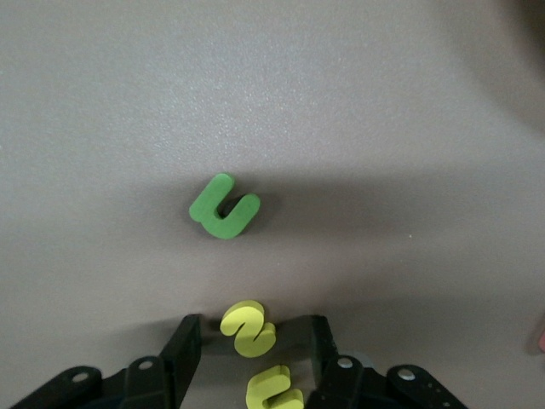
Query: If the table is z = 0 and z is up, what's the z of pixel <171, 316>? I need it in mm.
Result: 0 mm
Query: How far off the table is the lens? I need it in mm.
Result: 144 mm
